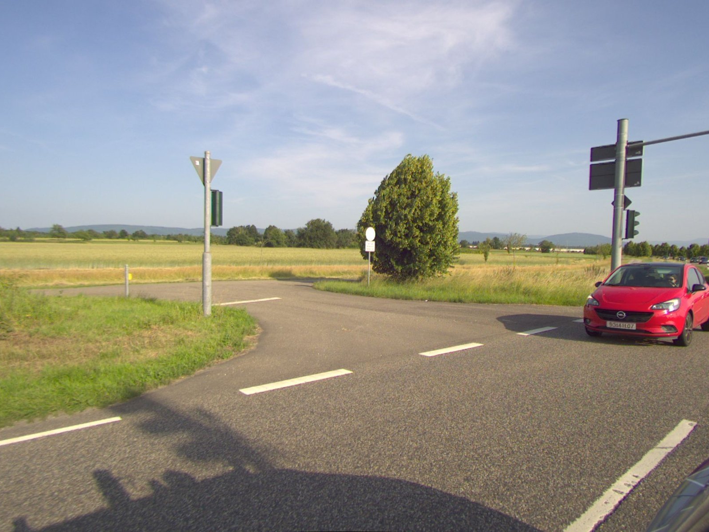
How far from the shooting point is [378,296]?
17.6 m

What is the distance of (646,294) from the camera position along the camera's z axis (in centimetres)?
819

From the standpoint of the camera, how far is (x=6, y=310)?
27.5 feet

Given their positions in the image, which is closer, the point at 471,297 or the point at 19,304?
the point at 19,304

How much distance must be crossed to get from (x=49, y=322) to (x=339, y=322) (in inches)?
246

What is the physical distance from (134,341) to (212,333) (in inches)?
65.1

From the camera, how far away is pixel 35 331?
8238mm

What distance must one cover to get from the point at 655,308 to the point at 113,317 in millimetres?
11022

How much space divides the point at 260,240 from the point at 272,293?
692 inches

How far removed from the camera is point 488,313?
12407 mm

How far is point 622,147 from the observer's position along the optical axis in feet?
59.7

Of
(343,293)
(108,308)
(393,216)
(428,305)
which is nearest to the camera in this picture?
(108,308)

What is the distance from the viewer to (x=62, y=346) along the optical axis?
289 inches

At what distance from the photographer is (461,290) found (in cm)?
1784

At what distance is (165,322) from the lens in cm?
986

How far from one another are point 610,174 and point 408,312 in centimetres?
1256

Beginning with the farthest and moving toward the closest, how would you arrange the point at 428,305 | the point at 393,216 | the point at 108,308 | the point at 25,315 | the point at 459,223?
the point at 459,223 > the point at 393,216 > the point at 428,305 > the point at 108,308 > the point at 25,315

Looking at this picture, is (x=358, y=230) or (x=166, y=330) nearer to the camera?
(x=166, y=330)

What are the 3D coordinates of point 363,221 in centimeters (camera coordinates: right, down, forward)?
(47, -231, 2372)

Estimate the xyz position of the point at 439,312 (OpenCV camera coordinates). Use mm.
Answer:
(2403, 1273, 12499)

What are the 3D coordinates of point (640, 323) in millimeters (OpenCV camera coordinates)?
(5094, 993, 7960)

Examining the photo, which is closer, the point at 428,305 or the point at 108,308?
the point at 108,308

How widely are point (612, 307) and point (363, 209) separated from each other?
613 inches
